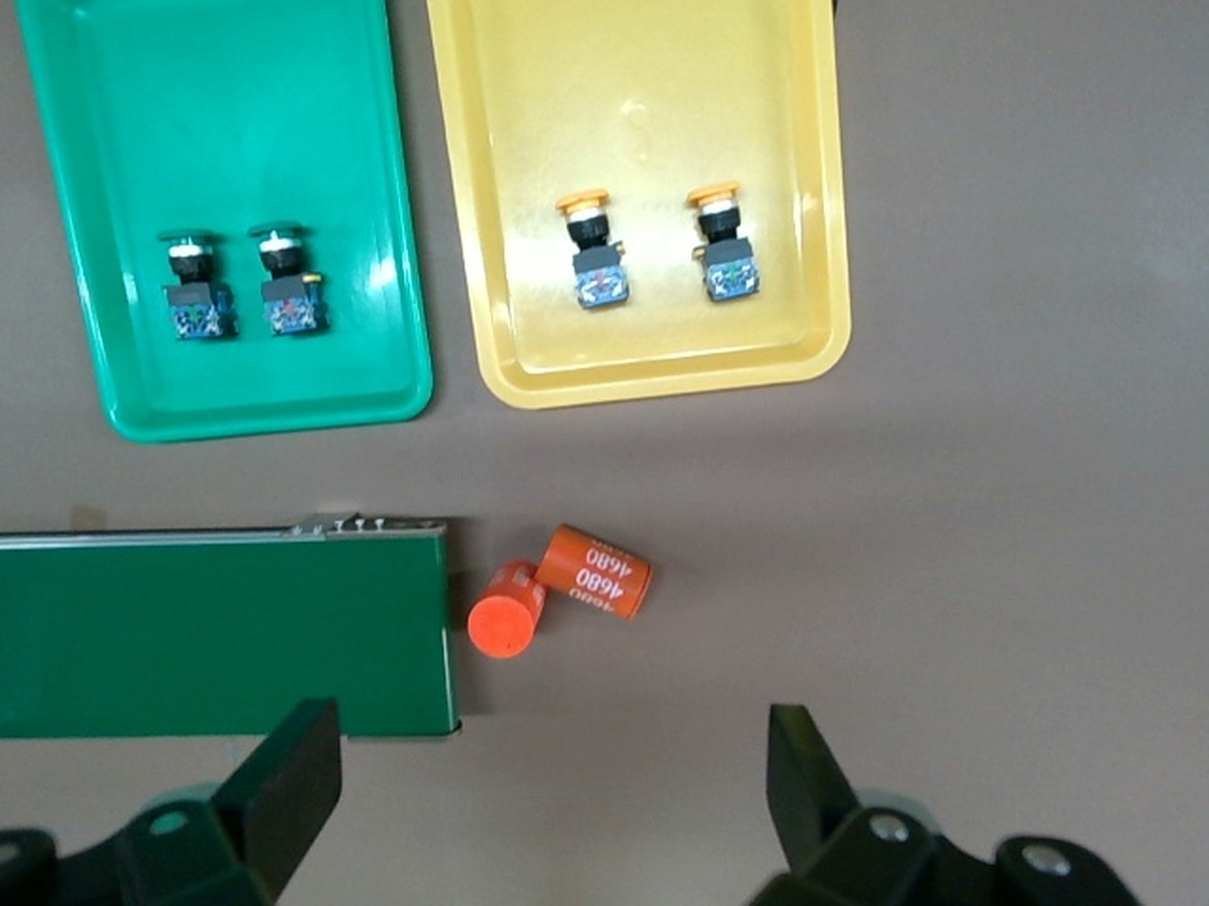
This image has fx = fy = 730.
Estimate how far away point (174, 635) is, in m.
0.523
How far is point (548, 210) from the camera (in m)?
0.532
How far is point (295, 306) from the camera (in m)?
0.525
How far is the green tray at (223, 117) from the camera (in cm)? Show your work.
Physical size ≈ 25.0 cm
Opposite edges: (67, 228), (404, 185)
Apparent size = √((404 - 67)² + (228 - 185)²) = 340 px
Distance from the camera = focal length × physical size / apparent size = 730 × 25.0 / 340 = 53.7 cm
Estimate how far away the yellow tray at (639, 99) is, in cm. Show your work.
Physical size ≈ 26.8 cm
Opposite edges: (458, 205), (840, 183)
Apparent size = √((840 - 458)² + (205 - 183)²) = 383 px
Distance from the camera = focal length × physical size / apparent size = 730 × 26.8 / 383 = 51.1 cm
